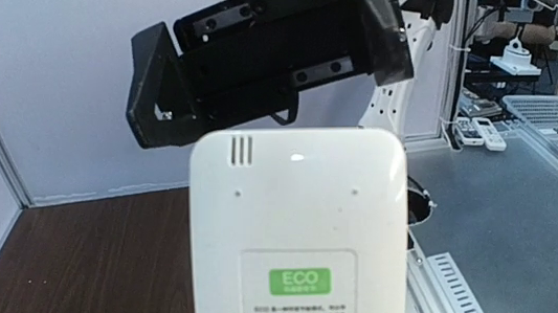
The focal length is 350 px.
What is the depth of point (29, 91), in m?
0.563
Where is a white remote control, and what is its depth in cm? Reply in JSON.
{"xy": [495, 143], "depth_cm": 70.0}
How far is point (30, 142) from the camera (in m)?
0.622
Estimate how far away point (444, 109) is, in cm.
73.2
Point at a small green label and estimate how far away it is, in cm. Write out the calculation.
Location: (286, 282)
Edges: (270, 282), (330, 281)
Span in the image = sqrt((330 - 270)^2 + (282 - 281)^2) = 60 px
True span ≈ 1.4 cm
Distance from the camera = focal length * true span / span in the image = 350 * 1.4 / 60 = 8.2 cm
